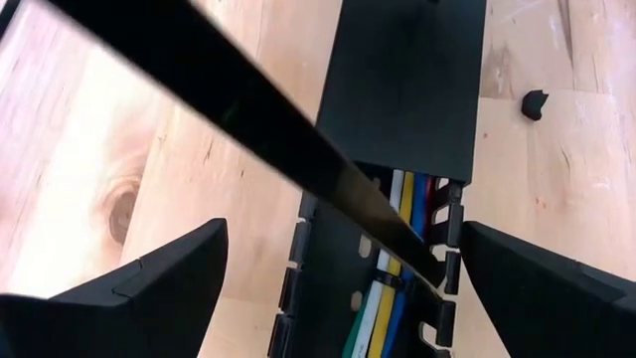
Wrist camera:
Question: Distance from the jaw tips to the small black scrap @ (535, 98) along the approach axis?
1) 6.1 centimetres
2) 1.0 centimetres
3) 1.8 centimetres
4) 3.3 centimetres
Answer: 1

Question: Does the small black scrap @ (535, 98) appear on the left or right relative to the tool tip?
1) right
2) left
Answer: 1

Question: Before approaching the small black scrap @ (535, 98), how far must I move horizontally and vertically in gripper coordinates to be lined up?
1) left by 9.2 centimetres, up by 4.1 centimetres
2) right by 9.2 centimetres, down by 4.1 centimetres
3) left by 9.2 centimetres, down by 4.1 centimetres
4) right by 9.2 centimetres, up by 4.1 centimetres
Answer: 4

